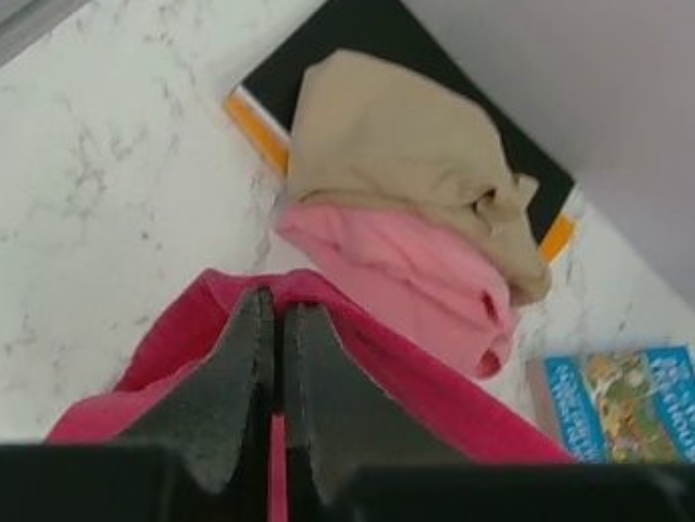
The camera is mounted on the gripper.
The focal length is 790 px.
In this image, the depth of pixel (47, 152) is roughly 59.2 cm.
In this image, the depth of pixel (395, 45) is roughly 76.8 cm.
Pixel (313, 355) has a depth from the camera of 10.9 cm.
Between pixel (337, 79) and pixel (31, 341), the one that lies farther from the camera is pixel (337, 79).
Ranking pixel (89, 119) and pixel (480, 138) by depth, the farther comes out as pixel (480, 138).
